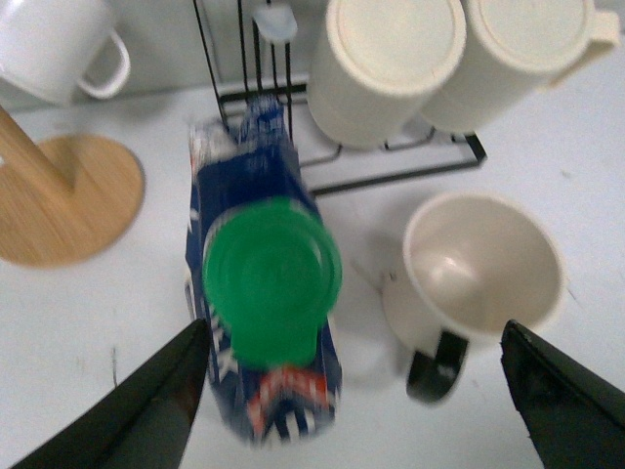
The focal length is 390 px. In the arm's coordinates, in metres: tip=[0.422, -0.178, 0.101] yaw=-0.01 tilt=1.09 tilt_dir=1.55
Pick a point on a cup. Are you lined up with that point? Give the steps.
Cup: pixel (480, 268)
Going straight down, the gripper lands at: (346, 322)
Offset right in the picture: about 0.126 m
Offset up in the picture: about 0.104 m
Picture right, in the arm's axes = (cos(yaw), sin(yaw)) = (cos(-0.01), sin(-0.01)) = (1.000, -0.010)
Picture up, in the arm's axes = (-sin(yaw), cos(yaw)) = (0.010, 1.000)
Move = offset right * picture right + offset up * picture up = 0.126 * (1.000, -0.010) + 0.104 * (0.010, 1.000) = (0.127, 0.103) m
New position = tip + move = (0.422, -0.178) + (0.127, 0.103) = (0.549, -0.075) m
Distance to move = sqrt(0.127^2 + 0.103^2) = 0.164 m
Lined up (within 0.02 m)? 0.164 >= 0.02, so no
